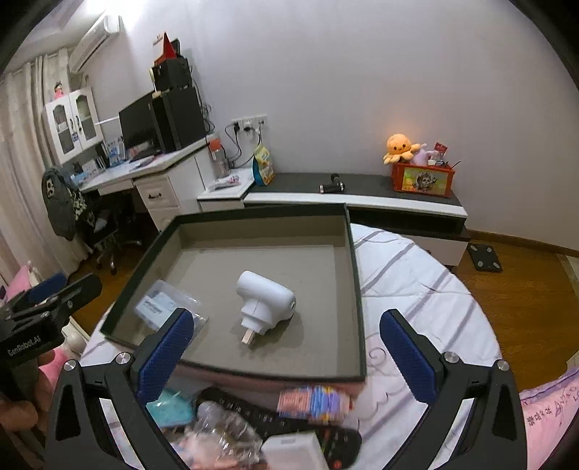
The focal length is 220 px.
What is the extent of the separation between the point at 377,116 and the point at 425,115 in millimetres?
285

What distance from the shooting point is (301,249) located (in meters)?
0.316

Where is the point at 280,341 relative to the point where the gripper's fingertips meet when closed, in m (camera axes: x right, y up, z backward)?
(-0.006, -0.059, -0.085)

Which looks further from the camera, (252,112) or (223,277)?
(252,112)

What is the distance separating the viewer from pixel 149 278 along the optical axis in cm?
27.4

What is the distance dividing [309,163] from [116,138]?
1.839m

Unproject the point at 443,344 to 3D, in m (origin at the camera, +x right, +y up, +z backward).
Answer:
(0.164, -0.100, -0.172)

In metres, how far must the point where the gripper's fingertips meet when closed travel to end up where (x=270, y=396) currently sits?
0.108

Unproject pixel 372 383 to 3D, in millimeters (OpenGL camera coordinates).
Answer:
(80, -124, -165)

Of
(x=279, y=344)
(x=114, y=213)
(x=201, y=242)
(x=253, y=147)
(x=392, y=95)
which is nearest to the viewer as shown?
(x=279, y=344)

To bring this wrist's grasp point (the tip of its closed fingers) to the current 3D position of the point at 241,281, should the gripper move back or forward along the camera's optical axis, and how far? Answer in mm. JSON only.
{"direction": "forward", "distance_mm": 80}

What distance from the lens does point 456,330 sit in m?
0.178

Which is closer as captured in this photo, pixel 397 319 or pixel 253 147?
pixel 397 319

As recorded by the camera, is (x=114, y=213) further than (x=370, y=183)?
Yes

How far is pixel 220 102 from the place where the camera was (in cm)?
114.3

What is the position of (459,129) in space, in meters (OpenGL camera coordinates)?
(0.984, 0.668, -0.832)

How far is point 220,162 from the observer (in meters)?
1.294

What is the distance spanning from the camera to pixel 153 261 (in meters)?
0.285

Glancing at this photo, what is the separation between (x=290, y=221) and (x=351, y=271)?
0.426 ft

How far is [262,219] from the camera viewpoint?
327mm

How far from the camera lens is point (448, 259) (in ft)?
3.185

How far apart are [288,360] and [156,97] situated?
1350 mm

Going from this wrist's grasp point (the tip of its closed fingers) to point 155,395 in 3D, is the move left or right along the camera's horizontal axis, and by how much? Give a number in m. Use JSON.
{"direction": "left", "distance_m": 0.051}

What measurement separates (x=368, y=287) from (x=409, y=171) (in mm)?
946

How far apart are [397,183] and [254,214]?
952mm

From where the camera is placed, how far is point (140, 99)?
1042 mm

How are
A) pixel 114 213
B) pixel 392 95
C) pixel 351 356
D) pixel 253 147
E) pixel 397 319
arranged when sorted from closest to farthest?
pixel 397 319
pixel 351 356
pixel 392 95
pixel 253 147
pixel 114 213
